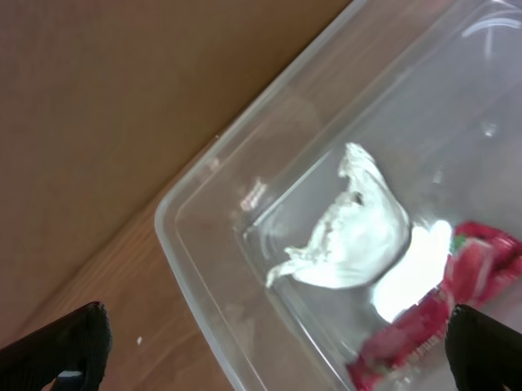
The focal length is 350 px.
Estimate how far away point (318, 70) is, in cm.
22.8
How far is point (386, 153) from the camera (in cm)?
28.6
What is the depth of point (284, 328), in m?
0.283
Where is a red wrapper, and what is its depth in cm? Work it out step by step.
Location: (491, 259)
Edge pixels: (359, 354), (509, 236)
Size in pixels = sqrt((509 - 359)**2 + (354 - 236)**2) = 191 px
True size ~ 12.8 cm
Distance = focal length * true size / size in pixels = 350 * 12.8 / 191 = 23.5 cm
